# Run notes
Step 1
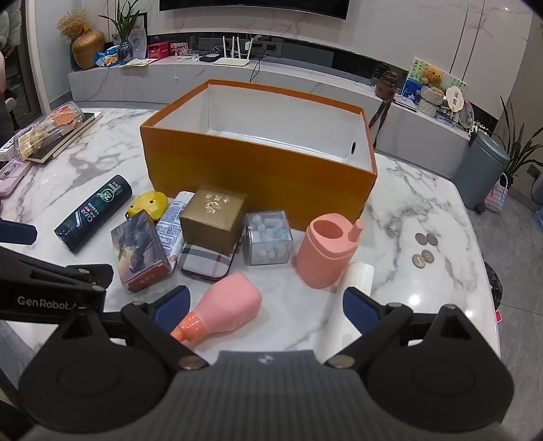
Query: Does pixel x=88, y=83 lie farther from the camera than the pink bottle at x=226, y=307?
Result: yep
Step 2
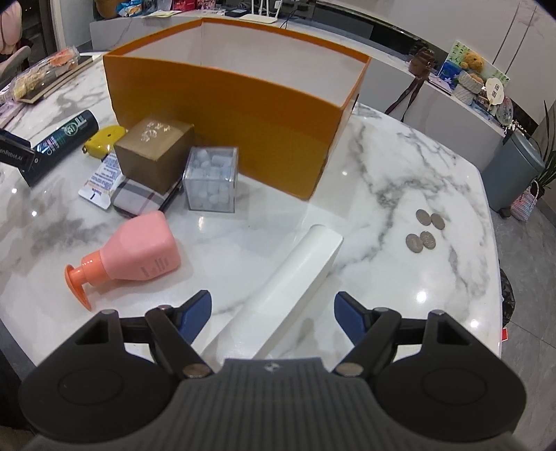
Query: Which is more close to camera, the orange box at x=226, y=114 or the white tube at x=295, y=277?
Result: white tube
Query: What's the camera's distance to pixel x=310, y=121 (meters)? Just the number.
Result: 0.193
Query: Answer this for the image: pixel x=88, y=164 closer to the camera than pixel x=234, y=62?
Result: yep
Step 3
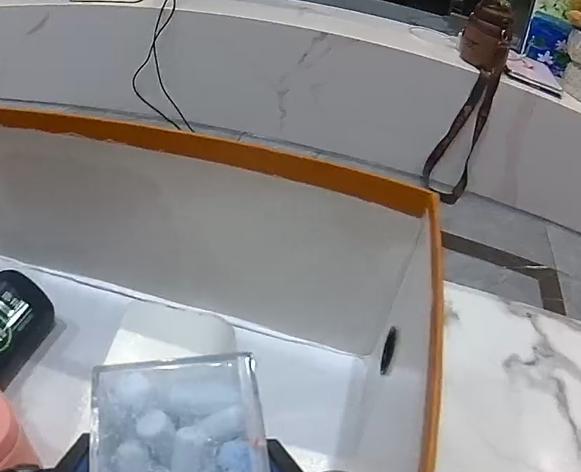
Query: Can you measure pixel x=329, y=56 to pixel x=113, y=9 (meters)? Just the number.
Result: 0.509
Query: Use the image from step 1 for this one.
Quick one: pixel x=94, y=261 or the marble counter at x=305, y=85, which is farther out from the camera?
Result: marble counter at x=305, y=85
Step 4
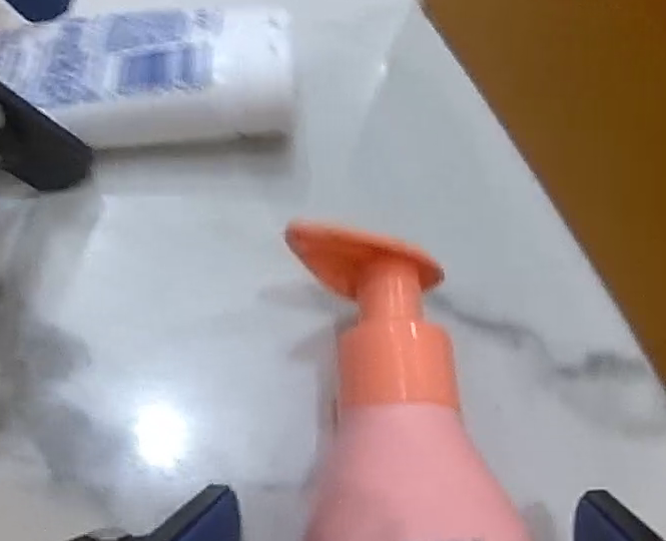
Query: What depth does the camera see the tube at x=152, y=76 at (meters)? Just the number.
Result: 0.185
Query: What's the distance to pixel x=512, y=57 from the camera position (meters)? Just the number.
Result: 0.206
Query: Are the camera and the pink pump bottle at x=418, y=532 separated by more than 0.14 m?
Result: nope
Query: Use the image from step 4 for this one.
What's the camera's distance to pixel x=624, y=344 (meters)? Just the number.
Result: 0.194
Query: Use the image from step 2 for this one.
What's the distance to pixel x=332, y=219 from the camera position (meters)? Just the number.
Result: 0.263
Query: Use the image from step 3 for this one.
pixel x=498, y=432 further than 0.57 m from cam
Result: nope
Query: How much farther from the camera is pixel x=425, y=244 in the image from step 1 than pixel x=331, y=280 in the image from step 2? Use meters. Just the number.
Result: 0.118
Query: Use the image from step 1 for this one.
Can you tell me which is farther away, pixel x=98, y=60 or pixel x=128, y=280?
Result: pixel x=98, y=60
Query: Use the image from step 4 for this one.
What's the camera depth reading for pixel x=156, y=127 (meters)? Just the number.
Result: 0.189
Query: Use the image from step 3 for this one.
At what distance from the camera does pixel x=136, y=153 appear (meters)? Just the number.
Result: 0.236
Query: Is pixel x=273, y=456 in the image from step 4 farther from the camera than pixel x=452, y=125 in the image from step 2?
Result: nope
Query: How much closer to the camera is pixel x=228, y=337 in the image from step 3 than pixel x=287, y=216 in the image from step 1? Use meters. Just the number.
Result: 0.061
